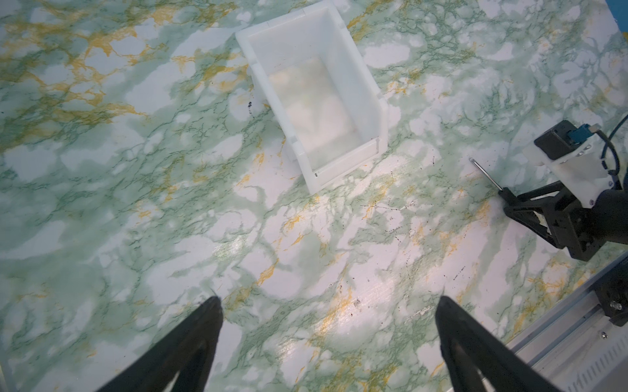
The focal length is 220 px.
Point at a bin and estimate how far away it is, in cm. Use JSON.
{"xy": [353, 88], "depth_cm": 28.5}
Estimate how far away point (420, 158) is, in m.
0.343
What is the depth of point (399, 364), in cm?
30.0
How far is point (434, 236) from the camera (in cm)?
33.1
